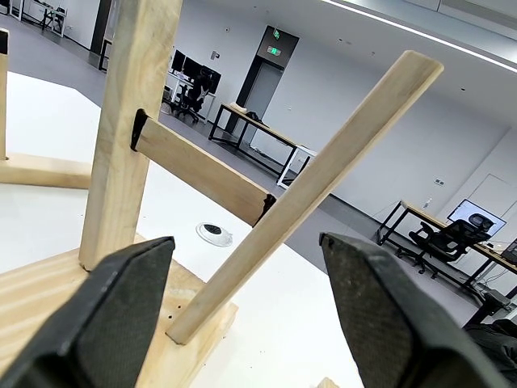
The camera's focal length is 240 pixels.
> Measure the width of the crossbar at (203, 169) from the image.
approx. 1.0 inches
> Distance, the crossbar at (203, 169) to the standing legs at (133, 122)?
approx. 2.3 inches
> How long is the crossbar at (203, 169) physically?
approx. 3.9 inches
